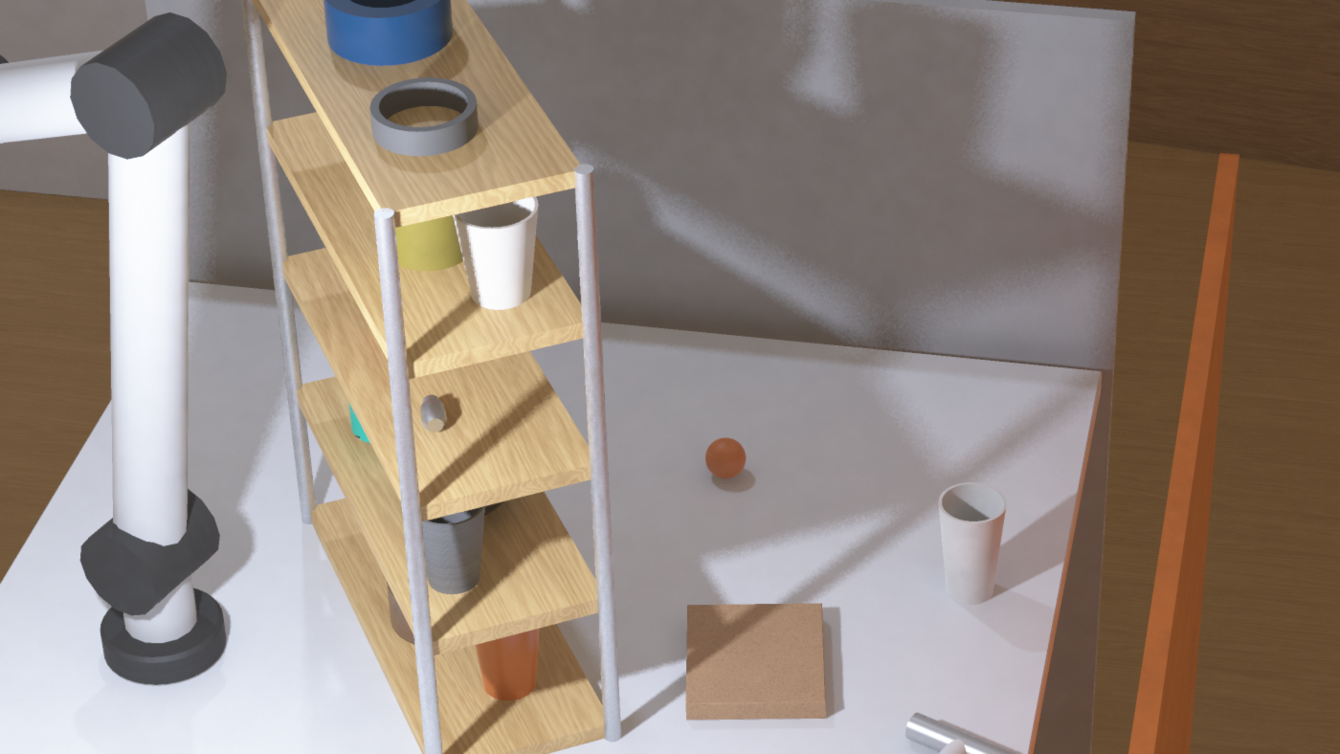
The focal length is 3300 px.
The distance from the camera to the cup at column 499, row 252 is 2.83 meters.
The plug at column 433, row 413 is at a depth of 2.97 meters.
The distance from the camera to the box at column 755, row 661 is 3.18 meters.
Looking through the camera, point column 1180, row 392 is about 5.10 meters away.
